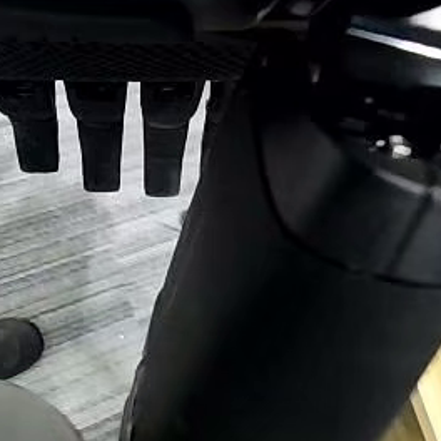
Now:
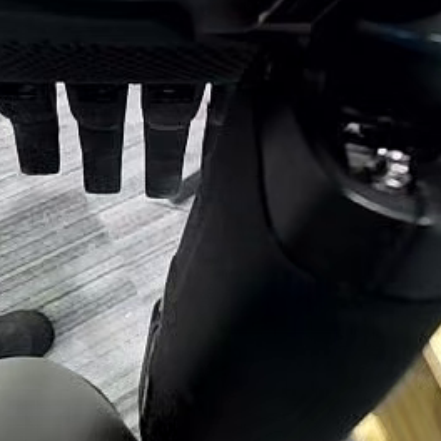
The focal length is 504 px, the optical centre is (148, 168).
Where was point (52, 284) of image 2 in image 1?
[49, 295]
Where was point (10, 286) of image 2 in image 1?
[6, 291]
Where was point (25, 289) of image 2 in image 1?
[21, 297]
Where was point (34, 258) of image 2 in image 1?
[34, 265]
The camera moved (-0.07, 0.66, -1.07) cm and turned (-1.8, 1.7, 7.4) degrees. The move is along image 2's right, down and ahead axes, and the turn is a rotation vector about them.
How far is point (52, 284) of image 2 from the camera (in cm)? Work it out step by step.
Match in image 1: (49, 295)
Lens distortion: small
With the camera's turn undone = (49, 295) rotated by (1.8, -1.7, -7.4) degrees = (50, 292)
Parallax in y = 292 − 284 = 8 px, too small to triangulate
Depth by eye ≈ 55.9 cm
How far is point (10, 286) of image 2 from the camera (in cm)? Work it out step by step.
Match in image 1: (6, 291)
Lens distortion: small
With the camera's turn undone = (6, 291) rotated by (1.8, -1.7, -7.4) degrees = (7, 294)
Parallax in y = 294 − 286 = 8 px, too small to triangulate
Depth by eye ≈ 54.8 cm
